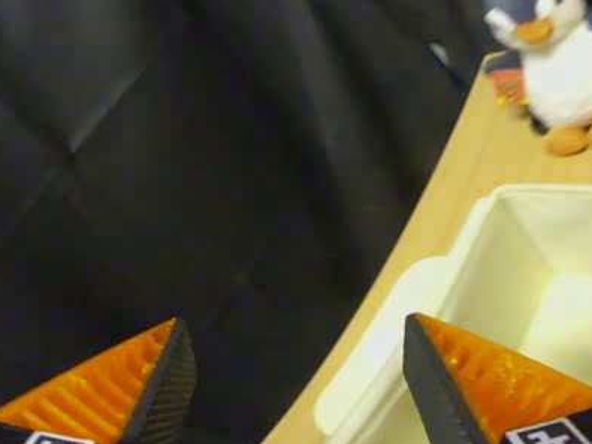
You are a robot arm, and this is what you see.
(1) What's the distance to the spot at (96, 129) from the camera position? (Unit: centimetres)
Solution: 68.1 cm
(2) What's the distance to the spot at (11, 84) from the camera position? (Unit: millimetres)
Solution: 616 mm
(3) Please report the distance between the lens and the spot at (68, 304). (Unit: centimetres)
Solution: 67.8 cm
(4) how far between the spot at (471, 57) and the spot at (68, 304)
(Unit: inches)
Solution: 35.2 in
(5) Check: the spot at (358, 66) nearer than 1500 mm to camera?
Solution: yes
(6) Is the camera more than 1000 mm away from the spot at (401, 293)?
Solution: no
